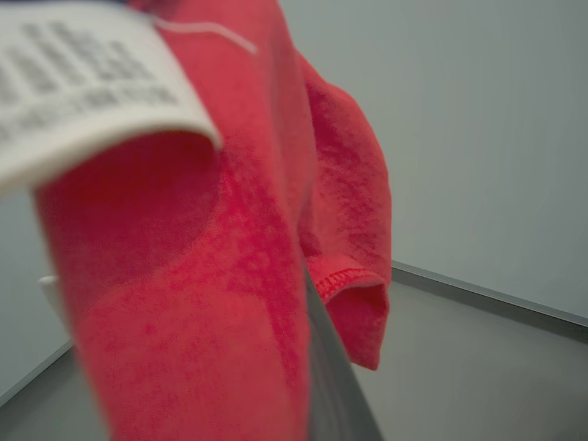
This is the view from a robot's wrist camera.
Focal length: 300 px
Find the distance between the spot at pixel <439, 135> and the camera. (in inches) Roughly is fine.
21 in
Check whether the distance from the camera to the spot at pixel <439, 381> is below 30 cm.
no
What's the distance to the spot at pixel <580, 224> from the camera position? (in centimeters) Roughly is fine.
50 cm
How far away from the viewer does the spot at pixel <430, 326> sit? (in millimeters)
663 mm
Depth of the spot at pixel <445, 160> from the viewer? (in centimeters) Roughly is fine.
54 cm
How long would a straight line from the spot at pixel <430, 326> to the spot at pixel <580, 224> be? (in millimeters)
315 mm
